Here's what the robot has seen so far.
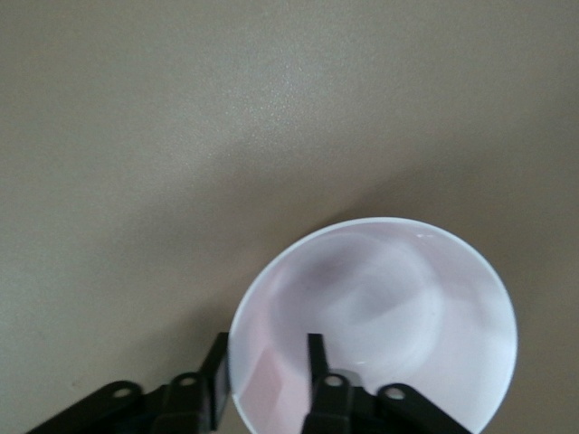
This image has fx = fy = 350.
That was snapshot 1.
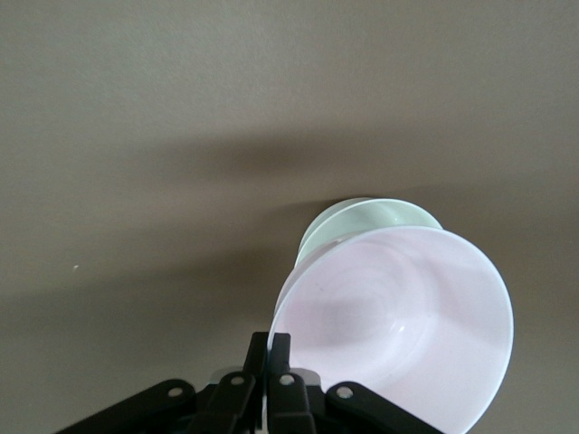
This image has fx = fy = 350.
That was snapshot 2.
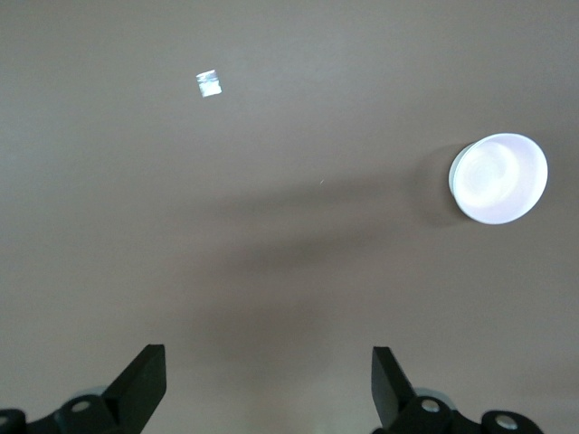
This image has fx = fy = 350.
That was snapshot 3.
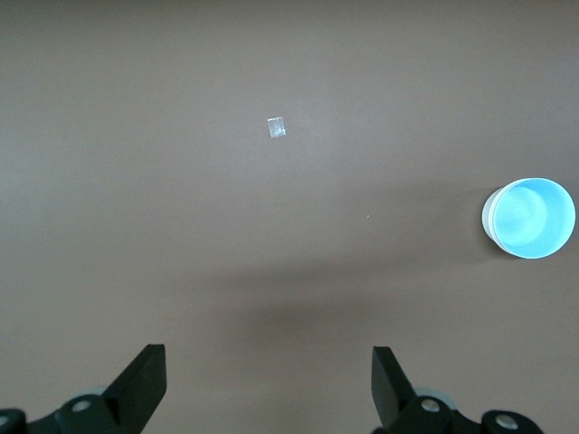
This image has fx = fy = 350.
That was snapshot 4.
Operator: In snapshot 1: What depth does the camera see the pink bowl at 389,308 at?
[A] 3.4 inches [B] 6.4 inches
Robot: B
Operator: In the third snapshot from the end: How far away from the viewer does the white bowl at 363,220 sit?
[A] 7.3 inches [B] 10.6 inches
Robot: B
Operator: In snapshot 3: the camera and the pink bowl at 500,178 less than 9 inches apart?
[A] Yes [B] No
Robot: B
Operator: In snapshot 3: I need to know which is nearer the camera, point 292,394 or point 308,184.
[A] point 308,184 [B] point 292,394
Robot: A
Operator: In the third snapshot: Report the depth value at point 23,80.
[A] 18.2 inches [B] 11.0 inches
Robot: A
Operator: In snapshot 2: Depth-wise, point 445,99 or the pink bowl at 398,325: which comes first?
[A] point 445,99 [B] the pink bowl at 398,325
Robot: B
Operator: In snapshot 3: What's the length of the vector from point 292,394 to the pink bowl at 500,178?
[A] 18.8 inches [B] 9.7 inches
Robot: A
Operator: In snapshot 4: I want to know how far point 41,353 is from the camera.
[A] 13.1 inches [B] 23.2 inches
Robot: B
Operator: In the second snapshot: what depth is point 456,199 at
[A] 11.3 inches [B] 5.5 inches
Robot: A
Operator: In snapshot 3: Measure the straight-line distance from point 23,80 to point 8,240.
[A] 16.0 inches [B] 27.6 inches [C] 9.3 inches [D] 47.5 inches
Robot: C
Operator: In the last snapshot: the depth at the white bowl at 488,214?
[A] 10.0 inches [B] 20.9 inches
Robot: B
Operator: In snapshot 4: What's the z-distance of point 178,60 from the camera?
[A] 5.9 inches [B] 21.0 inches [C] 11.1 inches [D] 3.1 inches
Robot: B
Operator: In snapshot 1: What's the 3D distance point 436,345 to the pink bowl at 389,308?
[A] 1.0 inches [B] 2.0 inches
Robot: A
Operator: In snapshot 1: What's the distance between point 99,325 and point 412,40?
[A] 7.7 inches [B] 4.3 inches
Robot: A
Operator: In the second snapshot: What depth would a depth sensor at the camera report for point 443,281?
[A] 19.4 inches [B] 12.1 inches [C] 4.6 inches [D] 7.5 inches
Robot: D
